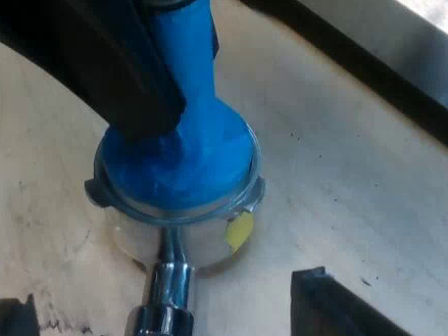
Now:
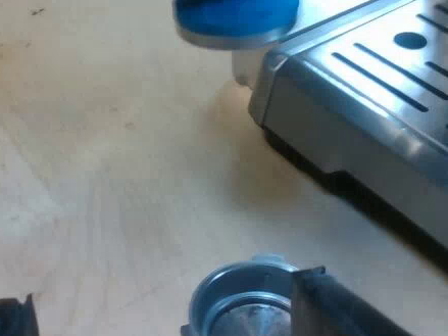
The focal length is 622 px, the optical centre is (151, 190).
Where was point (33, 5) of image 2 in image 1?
out of view
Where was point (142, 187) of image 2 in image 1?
hidden
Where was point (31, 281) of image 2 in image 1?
out of view
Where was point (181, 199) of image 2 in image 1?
hidden
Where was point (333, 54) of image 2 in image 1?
out of view
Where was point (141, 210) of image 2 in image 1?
hidden
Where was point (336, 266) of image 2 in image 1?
[249, 79]
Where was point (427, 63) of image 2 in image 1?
out of view
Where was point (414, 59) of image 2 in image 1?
out of view
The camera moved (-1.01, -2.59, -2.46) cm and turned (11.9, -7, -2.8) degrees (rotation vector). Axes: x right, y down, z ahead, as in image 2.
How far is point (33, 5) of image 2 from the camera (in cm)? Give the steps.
Match in image 1: out of view, so can't triangulate
Depth ~ 55.1 cm
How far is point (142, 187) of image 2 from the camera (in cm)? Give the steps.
Match in image 1: hidden, so can't triangulate
Depth ~ 37.0 cm
